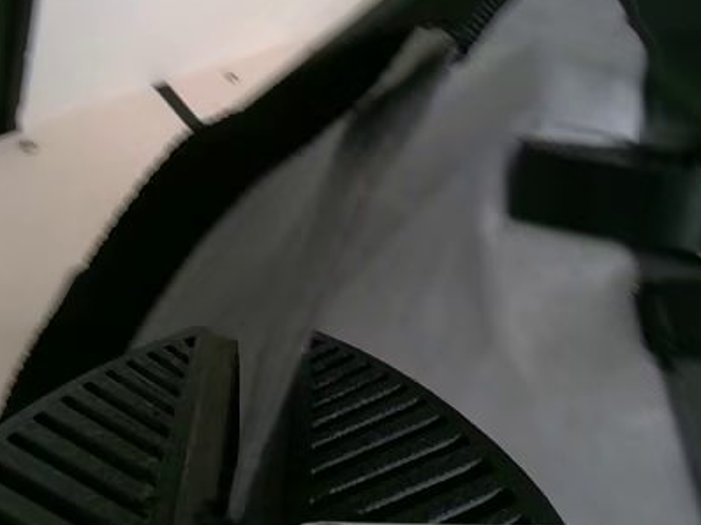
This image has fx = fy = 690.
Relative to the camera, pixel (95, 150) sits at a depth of 24.9 inches.
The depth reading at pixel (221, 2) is 25.4 inches.
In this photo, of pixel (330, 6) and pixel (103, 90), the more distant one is pixel (330, 6).
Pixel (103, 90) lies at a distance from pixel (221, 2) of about 5.4 inches.
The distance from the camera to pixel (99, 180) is 24.3 inches.
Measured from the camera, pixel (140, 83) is 25.8 inches away.
